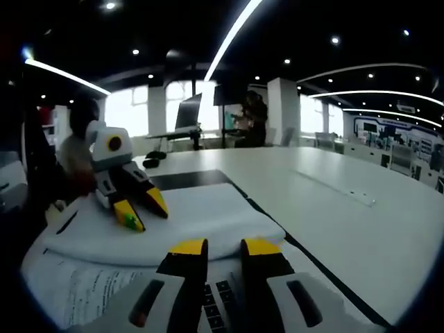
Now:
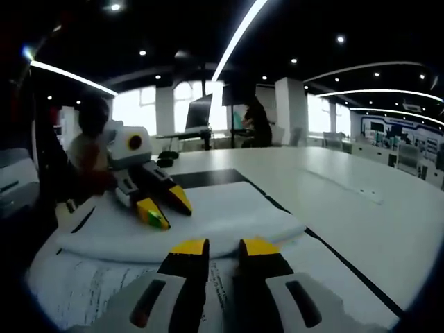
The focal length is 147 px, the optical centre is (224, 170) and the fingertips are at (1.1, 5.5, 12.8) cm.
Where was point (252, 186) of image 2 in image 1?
[234, 188]
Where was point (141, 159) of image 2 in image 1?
[122, 161]
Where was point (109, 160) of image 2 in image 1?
[91, 161]
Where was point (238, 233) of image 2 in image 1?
[217, 235]
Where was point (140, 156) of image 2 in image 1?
[120, 157]
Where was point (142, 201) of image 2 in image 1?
[119, 203]
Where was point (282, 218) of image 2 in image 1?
[261, 221]
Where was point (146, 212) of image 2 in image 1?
[123, 214]
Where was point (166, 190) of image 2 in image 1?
[143, 192]
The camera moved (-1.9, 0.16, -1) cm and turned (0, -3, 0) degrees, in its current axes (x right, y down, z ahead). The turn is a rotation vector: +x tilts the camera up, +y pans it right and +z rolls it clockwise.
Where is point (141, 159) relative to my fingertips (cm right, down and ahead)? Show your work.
Same point in image 1: (122, 161)
Lens distortion: too large to triangulate
Depth by eye ≈ 22.5 cm
Right of the camera ≈ -14.3 cm
Down from the camera ≈ -1.9 cm
Offset = (right, down, depth) − fingertips = (-14.3, -1.9, 22.5) − (1.1, 5.5, 12.8) = (-15.4, -7.4, 9.7) cm
Between the fingers? no
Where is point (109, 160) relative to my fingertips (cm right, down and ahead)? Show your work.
Same point in image 1: (91, 161)
Lens distortion: too large to triangulate
Depth by eye ≈ 18.9 cm
Right of the camera ≈ -19.0 cm
Down from the camera ≈ -1.7 cm
Offset = (right, down, depth) − fingertips = (-19.0, -1.7, 18.9) − (1.1, 5.5, 12.8) = (-20.1, -7.2, 6.1) cm
Between the fingers? no
